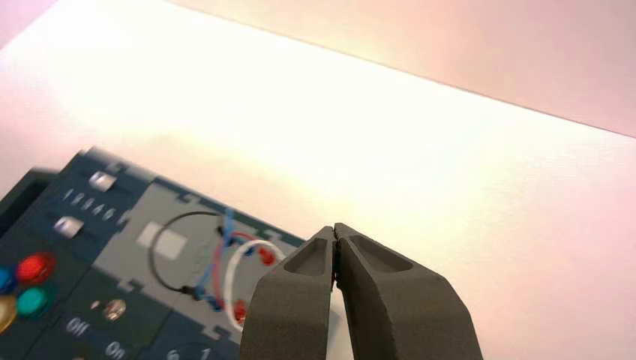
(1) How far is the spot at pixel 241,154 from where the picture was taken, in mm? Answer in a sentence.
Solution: The z-distance from the camera to the spot at pixel 241,154 is 464 millimetres.
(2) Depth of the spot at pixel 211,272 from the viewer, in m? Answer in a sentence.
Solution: The spot at pixel 211,272 sits 0.306 metres from the camera.
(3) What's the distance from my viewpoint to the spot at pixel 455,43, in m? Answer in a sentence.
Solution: In camera coordinates, the spot at pixel 455,43 has a depth of 0.444 metres.
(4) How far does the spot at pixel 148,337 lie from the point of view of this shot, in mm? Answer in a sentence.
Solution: The camera is separated from the spot at pixel 148,337 by 284 millimetres.
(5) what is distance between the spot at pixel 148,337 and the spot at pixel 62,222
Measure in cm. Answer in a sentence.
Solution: The spot at pixel 62,222 lies at a distance from the spot at pixel 148,337 of about 16.1 centimetres.
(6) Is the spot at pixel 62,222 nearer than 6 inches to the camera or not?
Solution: no
